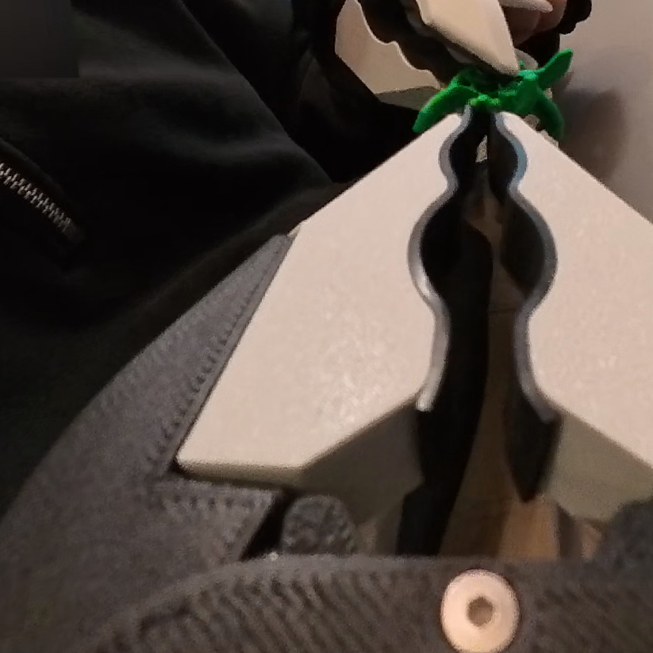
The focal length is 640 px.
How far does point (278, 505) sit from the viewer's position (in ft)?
0.231

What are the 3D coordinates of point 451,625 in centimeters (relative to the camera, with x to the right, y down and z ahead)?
(1.1, 2.2, 5.6)

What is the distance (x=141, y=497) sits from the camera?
0.240ft

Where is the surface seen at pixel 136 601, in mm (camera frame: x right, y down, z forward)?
(-14, 21, 67)

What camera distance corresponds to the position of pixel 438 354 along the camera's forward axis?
0.078 m

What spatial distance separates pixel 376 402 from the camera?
2.96 inches

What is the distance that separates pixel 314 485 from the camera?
0.071 m

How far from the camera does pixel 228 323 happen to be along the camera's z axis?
8.8 cm

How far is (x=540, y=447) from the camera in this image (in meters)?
0.074

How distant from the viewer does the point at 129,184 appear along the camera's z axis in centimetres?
28.3

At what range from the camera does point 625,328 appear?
0.075 meters

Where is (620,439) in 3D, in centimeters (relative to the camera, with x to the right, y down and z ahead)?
(3.1, 1.2, 6.6)

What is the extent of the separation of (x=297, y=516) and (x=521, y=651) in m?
0.023
